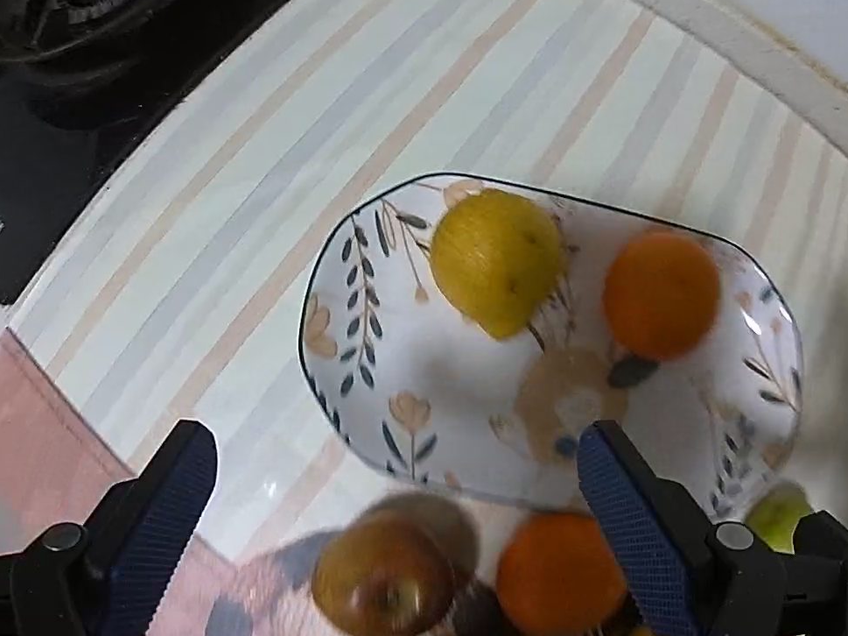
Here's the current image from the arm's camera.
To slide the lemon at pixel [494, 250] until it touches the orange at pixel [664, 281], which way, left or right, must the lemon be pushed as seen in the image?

right

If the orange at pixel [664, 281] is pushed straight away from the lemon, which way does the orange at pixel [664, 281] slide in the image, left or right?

right

